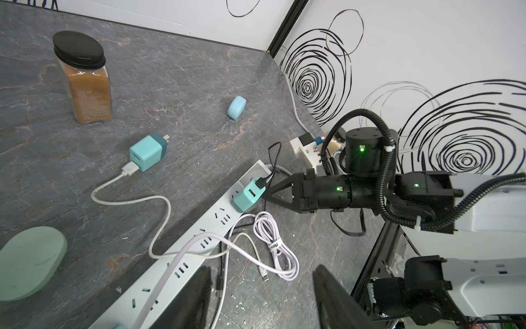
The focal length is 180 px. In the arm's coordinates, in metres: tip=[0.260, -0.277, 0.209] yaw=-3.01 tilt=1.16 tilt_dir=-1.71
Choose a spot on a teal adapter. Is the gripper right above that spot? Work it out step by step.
Teal adapter: at (247, 196)
Spot straight below the gripper: (179, 291)
Offset right in the image ≈ 0.053 m
Offset up in the image ≈ 0.106 m
Image right, in the arm's axes = (cos(yaw), sin(yaw)) = (cos(-3.01), sin(-3.01)) = (-0.991, -0.131)
Image up, in the arm's axes = (-sin(yaw), cos(yaw)) = (0.131, -0.991)
Move = offset right * image right + offset up * image up = 0.053 * (-0.991, -0.131) + 0.106 * (0.131, -0.991) = (-0.039, -0.112) m
Goal = tip + move = (0.260, -0.277) + (-0.039, -0.112) = (0.221, -0.389) m
Distance to move = sqrt((-0.039)^2 + (-0.112)^2) = 0.119 m
Lined up (within 0.02 m)? 0.119 >= 0.02, so no
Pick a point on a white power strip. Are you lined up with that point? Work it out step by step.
White power strip: at (216, 221)
Spot straight below the gripper: (179, 291)
Offset right in the image ≈ 0.027 m
Offset up in the image ≈ 0.081 m
Image right, in the arm's axes = (cos(yaw), sin(yaw)) = (cos(-3.01), sin(-3.01)) = (-0.991, -0.131)
Image up, in the arm's axes = (-sin(yaw), cos(yaw)) = (0.131, -0.991)
Move = offset right * image right + offset up * image up = 0.027 * (-0.991, -0.131) + 0.081 * (0.131, -0.991) = (-0.016, -0.084) m
Goal = tip + move = (0.260, -0.277) + (-0.016, -0.084) = (0.244, -0.361) m
Distance to move = sqrt((-0.016)^2 + (-0.084)^2) = 0.086 m
Lined up (within 0.02 m)? 0.086 >= 0.02, so no
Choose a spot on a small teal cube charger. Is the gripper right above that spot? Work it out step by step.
Small teal cube charger: at (236, 107)
Spot straight below the gripper: (179, 291)
Offset right in the image ≈ 0.037 m
Offset up in the image ≈ 0.326 m
Image right, in the arm's axes = (cos(yaw), sin(yaw)) = (cos(-3.01), sin(-3.01)) = (-0.991, -0.131)
Image up, in the arm's axes = (-sin(yaw), cos(yaw)) = (0.131, -0.991)
Move = offset right * image right + offset up * image up = 0.037 * (-0.991, -0.131) + 0.326 * (0.131, -0.991) = (0.006, -0.328) m
Goal = tip + move = (0.260, -0.277) + (0.006, -0.328) = (0.266, -0.605) m
Distance to move = sqrt(0.006^2 + (-0.328)^2) = 0.328 m
Lined up (within 0.02 m)? 0.328 >= 0.02, so no
